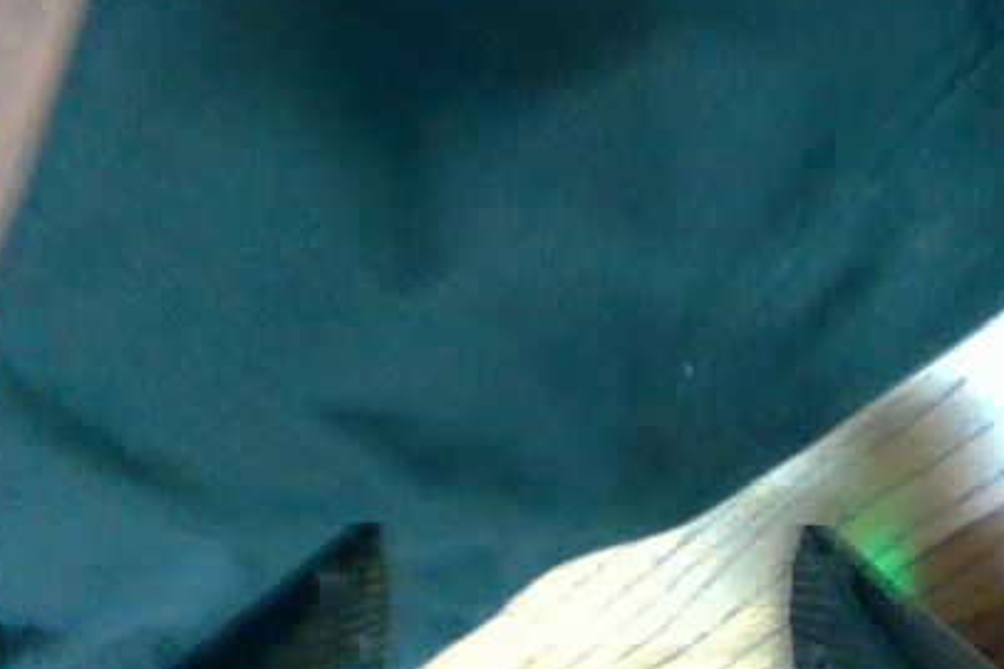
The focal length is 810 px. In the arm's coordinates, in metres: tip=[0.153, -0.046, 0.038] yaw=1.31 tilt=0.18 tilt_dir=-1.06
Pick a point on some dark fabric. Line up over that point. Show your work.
Dark fabric: at (566, 149)
Spot straight below the gripper: (630, 339)
Gap right in the image: about -0.010 m
Gap up in the image: about 0.034 m
Image right, in the arm's axes = (cos(yaw), sin(yaw)) = (cos(1.31), sin(1.31)) = (0.258, 0.966)
Image up, in the arm's axes = (-sin(yaw), cos(yaw)) = (-0.966, 0.258)
Move = gap right * image right + gap up * image up = -0.010 * (0.258, 0.966) + 0.034 * (-0.966, 0.258) = (-0.035, -0.001) m
Goal = tip + move = (0.153, -0.046) + (-0.035, -0.001) = (0.118, -0.047) m
Length of the move = sqrt((-0.035)^2 + (-0.001)^2) = 0.035 m
Lined up already (within 0.02 m)? 0.035 >= 0.02, so no
